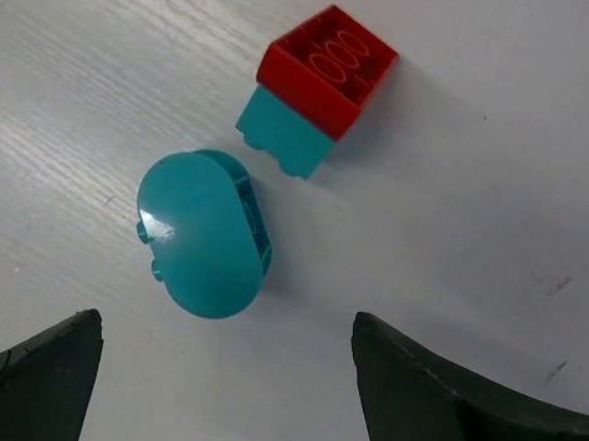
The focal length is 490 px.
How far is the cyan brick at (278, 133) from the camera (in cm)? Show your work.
Actual size ≈ 3.1 cm
Edges: (245, 108), (319, 164)
Size in pixels = √((319 - 245)² + (164 - 108)²) = 93 px
Depth = focal length · actual size / size in pixels = 490 · 3.1 / 93 = 16.3 cm
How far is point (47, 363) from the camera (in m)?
0.110
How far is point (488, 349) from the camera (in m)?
0.201
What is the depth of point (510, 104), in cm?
17.7
